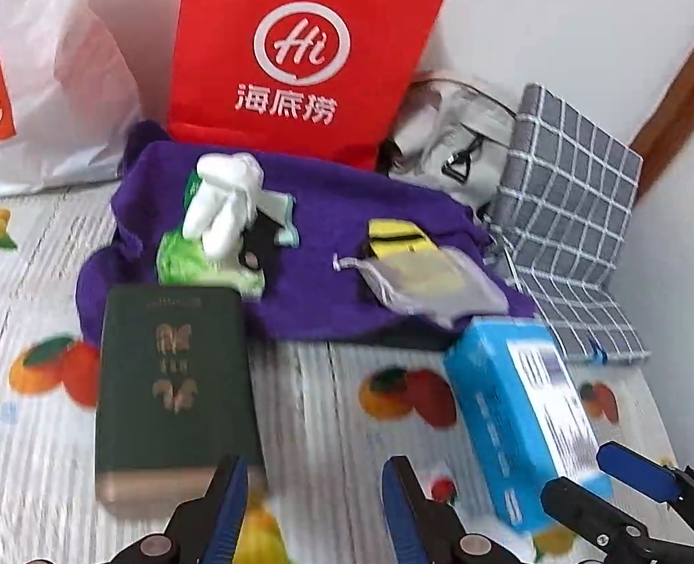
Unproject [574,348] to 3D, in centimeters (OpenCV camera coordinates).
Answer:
(24.1, 5.9, 38.6)

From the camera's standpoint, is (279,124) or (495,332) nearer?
(495,332)

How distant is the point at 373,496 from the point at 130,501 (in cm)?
15.2

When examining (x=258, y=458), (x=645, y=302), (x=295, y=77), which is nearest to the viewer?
(x=258, y=458)

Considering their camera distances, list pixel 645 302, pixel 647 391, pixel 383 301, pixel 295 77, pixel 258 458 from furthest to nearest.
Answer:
pixel 645 302 → pixel 647 391 → pixel 295 77 → pixel 383 301 → pixel 258 458

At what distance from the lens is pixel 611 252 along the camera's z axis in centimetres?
51.1

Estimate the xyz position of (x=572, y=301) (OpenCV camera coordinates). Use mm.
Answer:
(286, 13, 470)

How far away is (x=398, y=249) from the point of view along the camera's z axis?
369 millimetres

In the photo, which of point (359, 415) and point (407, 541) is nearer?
point (407, 541)

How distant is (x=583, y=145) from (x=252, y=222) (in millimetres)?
393

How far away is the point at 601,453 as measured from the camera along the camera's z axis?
196mm

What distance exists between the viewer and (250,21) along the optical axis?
30.8 cm

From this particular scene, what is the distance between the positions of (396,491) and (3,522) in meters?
0.219

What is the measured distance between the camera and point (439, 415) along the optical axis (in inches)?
11.65

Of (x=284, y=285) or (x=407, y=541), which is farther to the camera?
(x=284, y=285)

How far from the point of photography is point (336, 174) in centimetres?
42.7

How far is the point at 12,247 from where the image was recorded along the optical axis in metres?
0.262

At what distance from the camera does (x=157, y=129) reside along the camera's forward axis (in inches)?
14.25

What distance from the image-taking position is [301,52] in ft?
1.110

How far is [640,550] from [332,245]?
332mm

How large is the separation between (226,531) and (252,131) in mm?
382

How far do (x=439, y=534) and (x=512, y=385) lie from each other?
0.213 metres

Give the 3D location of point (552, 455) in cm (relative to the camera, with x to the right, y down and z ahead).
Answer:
(14.0, 10.8, 23.3)
